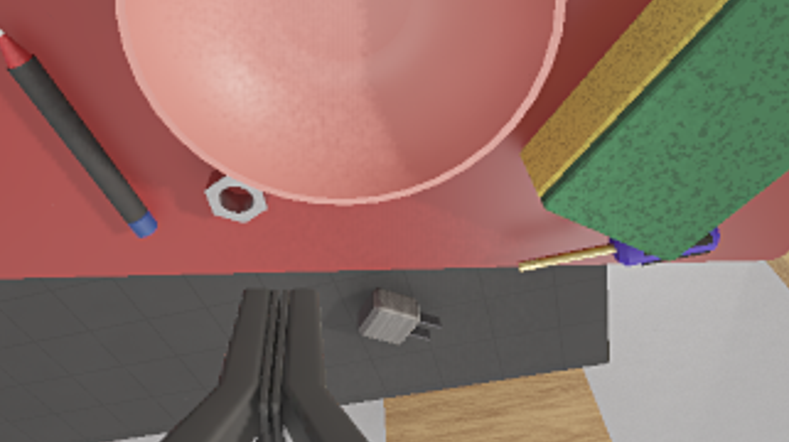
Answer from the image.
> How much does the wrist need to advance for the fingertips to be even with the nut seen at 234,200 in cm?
11.6 cm
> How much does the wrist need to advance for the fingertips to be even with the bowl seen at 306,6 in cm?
11.6 cm
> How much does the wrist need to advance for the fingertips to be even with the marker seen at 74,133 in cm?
11.2 cm
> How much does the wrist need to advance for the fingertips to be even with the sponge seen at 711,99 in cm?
8.0 cm
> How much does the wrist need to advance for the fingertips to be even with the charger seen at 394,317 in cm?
10.4 cm
